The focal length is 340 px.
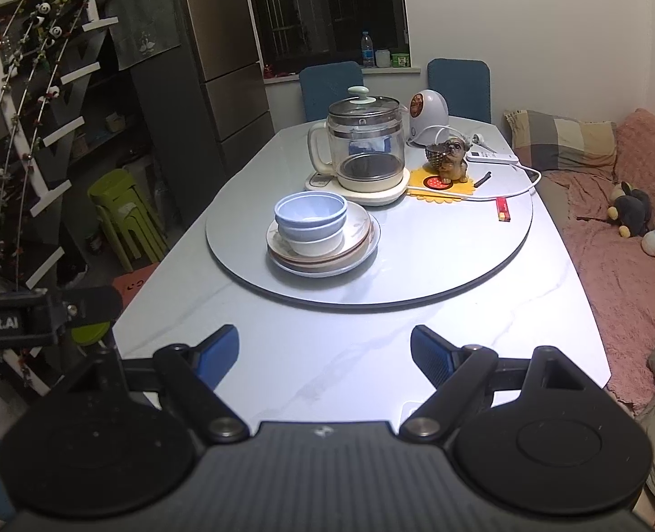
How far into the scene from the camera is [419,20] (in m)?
1.450

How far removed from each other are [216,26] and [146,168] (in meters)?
1.353

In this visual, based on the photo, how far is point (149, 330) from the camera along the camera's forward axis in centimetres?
55.4

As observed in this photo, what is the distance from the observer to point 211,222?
0.773 m

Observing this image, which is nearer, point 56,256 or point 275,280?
point 275,280

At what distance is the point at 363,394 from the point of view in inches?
16.47

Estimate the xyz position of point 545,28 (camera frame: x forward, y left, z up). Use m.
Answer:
(1.205, -1.221, 1.295)

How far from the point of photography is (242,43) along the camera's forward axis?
1603 mm

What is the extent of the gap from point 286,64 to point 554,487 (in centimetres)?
228.8

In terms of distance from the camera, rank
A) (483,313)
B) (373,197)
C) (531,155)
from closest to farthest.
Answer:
(483,313) → (373,197) → (531,155)

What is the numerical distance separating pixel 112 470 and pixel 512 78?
2.121 m

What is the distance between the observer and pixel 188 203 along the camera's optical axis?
2.029m

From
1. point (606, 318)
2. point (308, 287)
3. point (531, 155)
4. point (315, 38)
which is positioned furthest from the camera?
point (315, 38)

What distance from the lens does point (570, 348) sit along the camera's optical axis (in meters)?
0.398

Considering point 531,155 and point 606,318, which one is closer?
point 606,318

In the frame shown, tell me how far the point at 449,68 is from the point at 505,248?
148.2cm

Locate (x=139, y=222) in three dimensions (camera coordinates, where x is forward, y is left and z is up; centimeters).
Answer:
(171.6, 109.0, 24.2)

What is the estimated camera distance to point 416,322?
1.615 ft

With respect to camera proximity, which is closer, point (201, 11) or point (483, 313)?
point (483, 313)

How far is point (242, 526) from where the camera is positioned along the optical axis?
0.113 feet

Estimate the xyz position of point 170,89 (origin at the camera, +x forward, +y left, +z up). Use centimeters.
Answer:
(149.8, 85.8, 95.0)

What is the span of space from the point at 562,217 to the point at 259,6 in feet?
6.910

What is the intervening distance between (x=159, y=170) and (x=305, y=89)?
1.084 m
